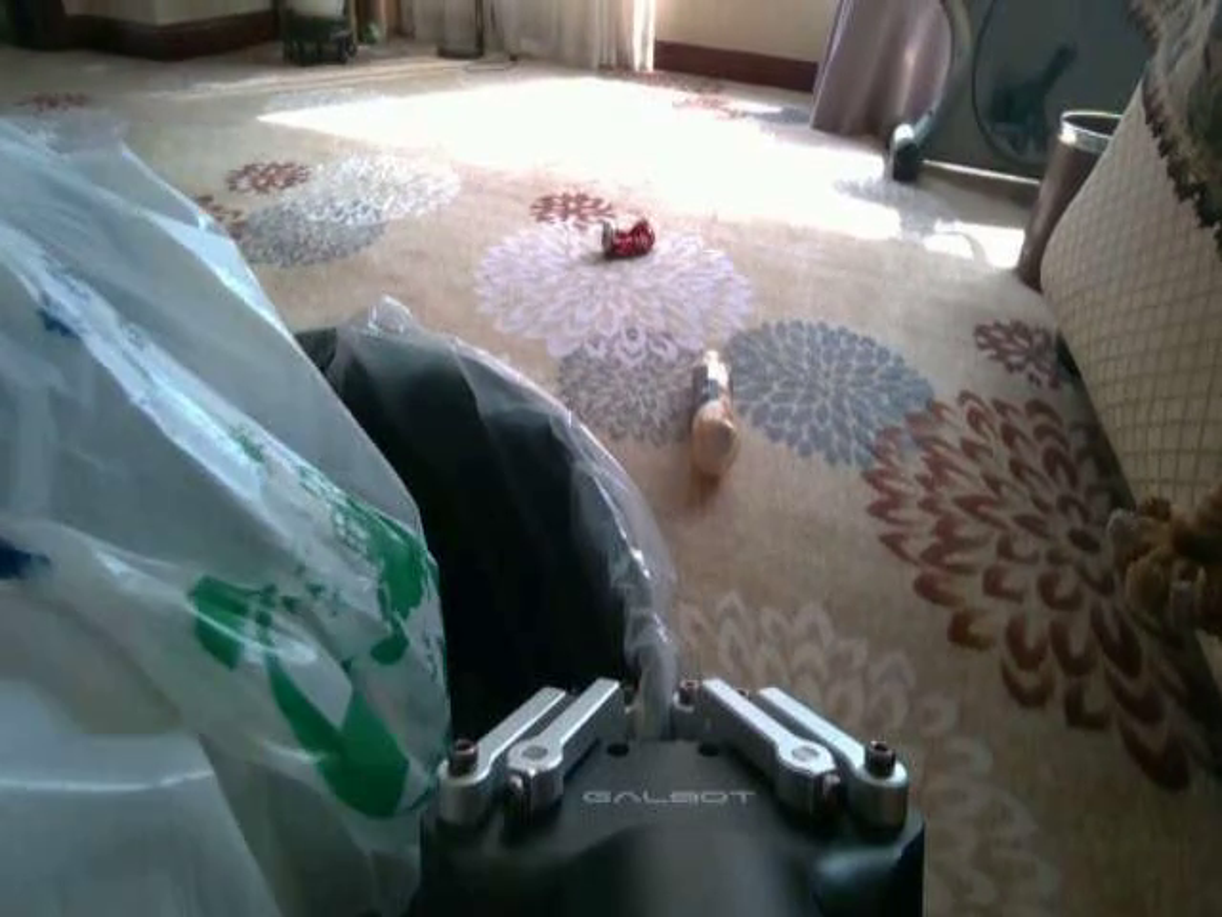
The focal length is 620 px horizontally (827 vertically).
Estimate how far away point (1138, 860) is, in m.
0.530
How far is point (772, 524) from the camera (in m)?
0.793
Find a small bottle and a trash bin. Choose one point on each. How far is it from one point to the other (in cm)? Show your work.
Small bottle: pixel (715, 428), depth ≈ 83.6 cm
Trash bin: pixel (1083, 134), depth ≈ 124.2 cm
Gap across the image ≈ 92.9 cm
Depth gap = 124.2 - 83.6 = 40.6 cm
Distance = √(gap across the image² + depth gap²) = √(92.9² + 40.6²) = 101.4 cm
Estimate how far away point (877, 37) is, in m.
2.117
